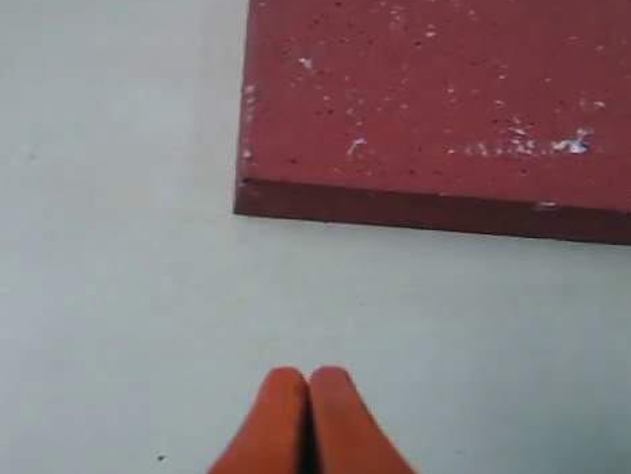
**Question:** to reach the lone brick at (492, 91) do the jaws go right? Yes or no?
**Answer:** Yes

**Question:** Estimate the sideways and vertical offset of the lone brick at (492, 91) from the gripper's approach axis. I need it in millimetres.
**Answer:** Move 80 millimetres right and 33 millimetres up.

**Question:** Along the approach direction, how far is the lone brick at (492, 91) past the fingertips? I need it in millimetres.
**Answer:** Around 188 millimetres forward.

